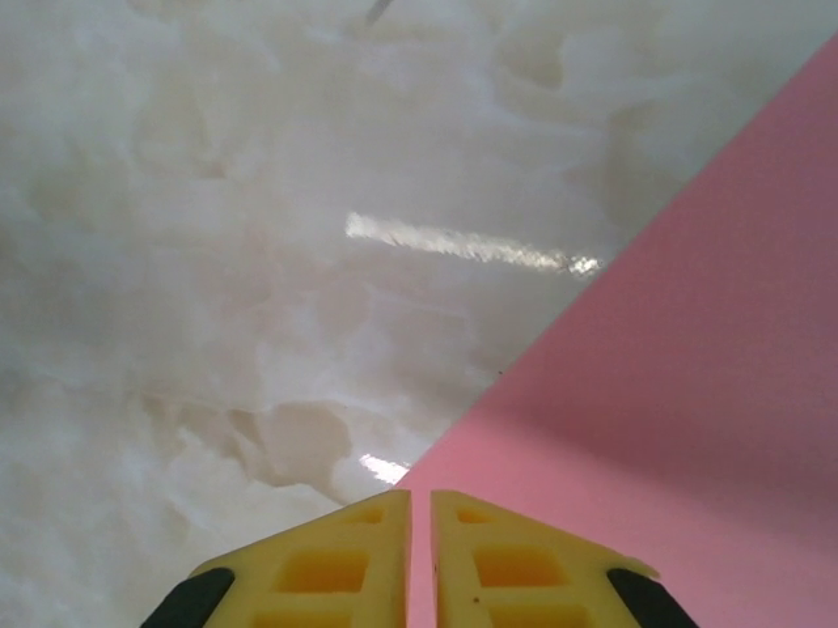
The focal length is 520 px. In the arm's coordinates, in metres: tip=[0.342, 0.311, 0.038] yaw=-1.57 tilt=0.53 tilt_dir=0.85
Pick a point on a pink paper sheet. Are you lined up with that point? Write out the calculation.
Pink paper sheet: at (664, 425)
Where the gripper would land: (470, 460)
Gap right in the picture ≈ 0.040 m
Gap up in the picture ≈ 0.013 m
Picture right, in the arm's axes = (cos(yaw), sin(yaw)) = (cos(-1.57), sin(-1.57)) = (0.001, -1.000)
Picture up, in the arm's axes = (-sin(yaw), cos(yaw)) = (1.000, 0.001)
Move = gap right × picture right + gap up × picture up = 0.040 × (0.001, -1.000) + 0.013 × (1.000, 0.001) = (0.013, -0.040) m
Goal = tip + move = (0.342, 0.311) + (0.013, -0.040) = (0.355, 0.271) m
Distance to move = √(0.013² + (-0.040)²) = 0.042 m
Lined up (within 0.02 m)? 0.042 ≥ 0.02, so no
